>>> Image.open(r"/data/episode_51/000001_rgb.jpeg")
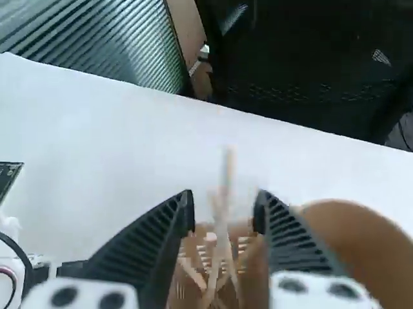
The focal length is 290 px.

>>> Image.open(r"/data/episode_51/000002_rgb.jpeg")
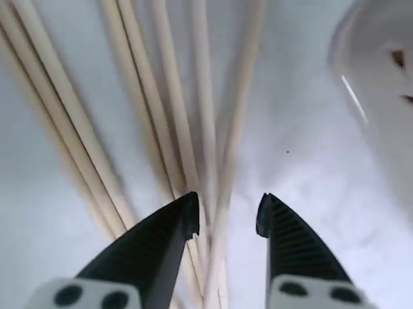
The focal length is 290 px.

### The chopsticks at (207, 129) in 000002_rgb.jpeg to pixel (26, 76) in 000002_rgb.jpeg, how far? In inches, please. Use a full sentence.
The vector from the chopsticks at (207, 129) in 000002_rgb.jpeg to pixel (26, 76) in 000002_rgb.jpeg has a length of 2.9 in.

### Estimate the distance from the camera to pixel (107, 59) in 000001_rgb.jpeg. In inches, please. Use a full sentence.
The range from the camera to pixel (107, 59) in 000001_rgb.jpeg is 36.7 in.

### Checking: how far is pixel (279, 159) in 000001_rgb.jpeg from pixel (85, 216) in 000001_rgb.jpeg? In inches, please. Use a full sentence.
The 3D distance between pixel (279, 159) in 000001_rgb.jpeg and pixel (85, 216) in 000001_rgb.jpeg comes to 10.1 in.

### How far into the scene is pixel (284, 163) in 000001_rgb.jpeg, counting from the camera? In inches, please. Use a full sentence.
Pixel (284, 163) in 000001_rgb.jpeg appears at a camera distance of 15.1 in.

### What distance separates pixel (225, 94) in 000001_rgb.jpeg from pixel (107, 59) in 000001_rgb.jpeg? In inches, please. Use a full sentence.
The distance separating pixel (225, 94) in 000001_rgb.jpeg and pixel (107, 59) in 000001_rgb.jpeg is roughly 20.8 in.

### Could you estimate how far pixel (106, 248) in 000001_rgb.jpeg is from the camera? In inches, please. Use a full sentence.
The depth of pixel (106, 248) in 000001_rgb.jpeg is 3.6 in.

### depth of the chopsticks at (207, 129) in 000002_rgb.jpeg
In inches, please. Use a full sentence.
Looking through the camera, the chopsticks at (207, 129) in 000002_rgb.jpeg is about 4.9 in away.

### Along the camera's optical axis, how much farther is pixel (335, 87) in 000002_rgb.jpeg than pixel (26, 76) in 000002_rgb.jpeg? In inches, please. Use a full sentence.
The offset in depth of pixel (335, 87) in 000002_rgb.jpeg relative to pixel (26, 76) in 000002_rgb.jpeg is 0.9 in.

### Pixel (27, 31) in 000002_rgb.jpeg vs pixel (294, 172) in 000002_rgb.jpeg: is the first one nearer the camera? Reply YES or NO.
YES

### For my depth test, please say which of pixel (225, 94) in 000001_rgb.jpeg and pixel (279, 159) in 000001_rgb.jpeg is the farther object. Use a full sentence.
As for pixel (225, 94) in 000001_rgb.jpeg and pixel (279, 159) in 000001_rgb.jpeg, the farther away is pixel (225, 94) in 000001_rgb.jpeg.

